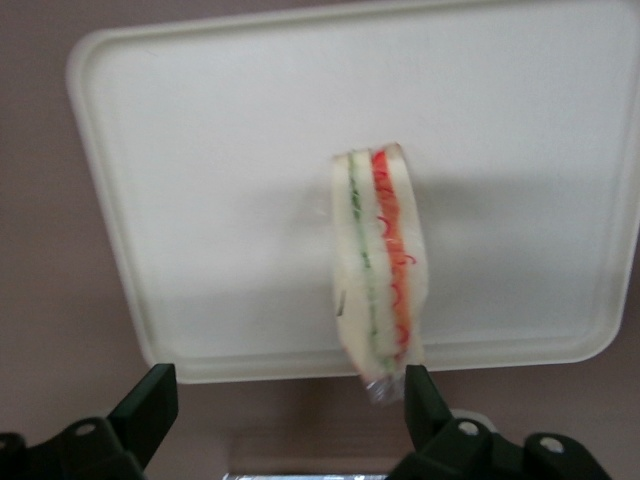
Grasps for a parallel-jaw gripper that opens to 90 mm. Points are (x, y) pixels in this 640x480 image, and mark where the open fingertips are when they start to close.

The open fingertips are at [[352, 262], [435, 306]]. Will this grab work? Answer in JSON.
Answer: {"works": false, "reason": "slips"}

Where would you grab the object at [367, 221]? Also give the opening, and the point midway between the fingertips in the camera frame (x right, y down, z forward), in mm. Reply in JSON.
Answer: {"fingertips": [[324, 317], [446, 307]], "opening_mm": 72, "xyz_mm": [37, 40, 231]}

